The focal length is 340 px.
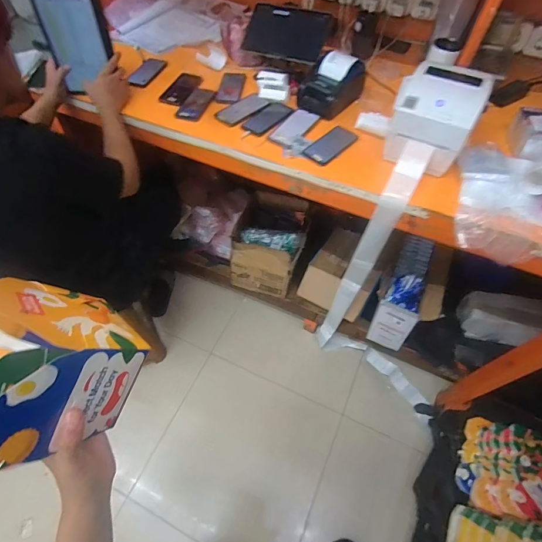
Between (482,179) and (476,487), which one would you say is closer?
(482,179)

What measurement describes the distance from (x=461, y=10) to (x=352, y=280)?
0.85 m

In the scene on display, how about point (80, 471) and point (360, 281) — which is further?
point (360, 281)

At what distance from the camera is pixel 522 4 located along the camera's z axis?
3.574 feet

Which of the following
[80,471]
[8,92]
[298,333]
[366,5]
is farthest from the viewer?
[298,333]

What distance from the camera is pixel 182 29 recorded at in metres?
1.36

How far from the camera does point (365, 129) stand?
3.221ft

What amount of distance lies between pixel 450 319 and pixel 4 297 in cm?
153.6

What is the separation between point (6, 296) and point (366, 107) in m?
1.12

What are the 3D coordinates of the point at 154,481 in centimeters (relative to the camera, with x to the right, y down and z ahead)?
(-43.8, 78.8, 122.8)

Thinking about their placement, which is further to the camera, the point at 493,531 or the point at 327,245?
the point at 327,245

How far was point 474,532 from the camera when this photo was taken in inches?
38.94

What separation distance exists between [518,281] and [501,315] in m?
0.14

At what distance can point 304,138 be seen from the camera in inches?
37.80

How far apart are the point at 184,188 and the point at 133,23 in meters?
0.64

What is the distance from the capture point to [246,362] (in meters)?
1.49

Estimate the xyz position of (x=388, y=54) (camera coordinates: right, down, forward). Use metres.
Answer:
(0.388, -0.718, 1.208)

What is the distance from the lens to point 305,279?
1396mm

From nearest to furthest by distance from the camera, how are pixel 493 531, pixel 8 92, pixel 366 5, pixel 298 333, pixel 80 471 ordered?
pixel 80 471 < pixel 8 92 < pixel 493 531 < pixel 366 5 < pixel 298 333

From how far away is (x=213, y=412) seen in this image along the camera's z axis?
1.39m

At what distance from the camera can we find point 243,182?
1597 mm

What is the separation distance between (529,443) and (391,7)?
145.1 centimetres

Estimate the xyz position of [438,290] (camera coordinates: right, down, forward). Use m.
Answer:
(0.560, 0.068, 1.178)
